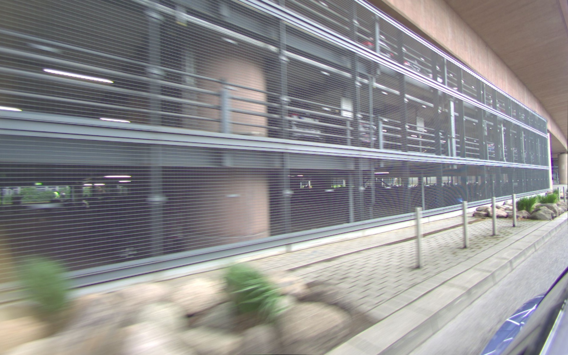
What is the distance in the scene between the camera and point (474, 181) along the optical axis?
1260 cm

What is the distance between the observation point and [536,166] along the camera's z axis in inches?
813

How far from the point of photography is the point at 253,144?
5282 millimetres

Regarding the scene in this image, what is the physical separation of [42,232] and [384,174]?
12739mm

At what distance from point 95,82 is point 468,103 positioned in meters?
13.8

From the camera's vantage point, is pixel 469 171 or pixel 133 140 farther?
pixel 469 171

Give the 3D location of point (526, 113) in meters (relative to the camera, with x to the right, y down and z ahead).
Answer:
(16.17, -3.81, 19.26)

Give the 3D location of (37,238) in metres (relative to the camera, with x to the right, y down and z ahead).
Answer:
(-8.36, 2.14, 10.11)

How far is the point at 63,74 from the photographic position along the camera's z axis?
11.8ft

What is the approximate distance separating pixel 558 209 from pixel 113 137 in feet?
45.0

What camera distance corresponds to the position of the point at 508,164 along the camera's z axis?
1611 centimetres

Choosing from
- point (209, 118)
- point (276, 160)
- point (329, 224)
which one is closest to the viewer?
point (209, 118)

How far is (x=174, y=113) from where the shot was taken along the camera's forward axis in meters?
4.74

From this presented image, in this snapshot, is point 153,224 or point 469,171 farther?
point 469,171

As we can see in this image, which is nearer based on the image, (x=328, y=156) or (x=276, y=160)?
(x=276, y=160)

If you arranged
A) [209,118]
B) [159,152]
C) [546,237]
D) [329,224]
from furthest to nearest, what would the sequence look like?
[329,224], [546,237], [209,118], [159,152]

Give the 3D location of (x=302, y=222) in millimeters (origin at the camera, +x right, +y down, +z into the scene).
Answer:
(970, 1979, 12570)

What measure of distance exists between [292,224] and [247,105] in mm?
6857

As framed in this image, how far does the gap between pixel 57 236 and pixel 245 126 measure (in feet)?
29.5

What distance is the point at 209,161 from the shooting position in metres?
5.03

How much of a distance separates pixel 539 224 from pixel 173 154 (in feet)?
32.5

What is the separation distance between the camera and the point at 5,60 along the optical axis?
3244 millimetres

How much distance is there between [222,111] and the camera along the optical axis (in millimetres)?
5080
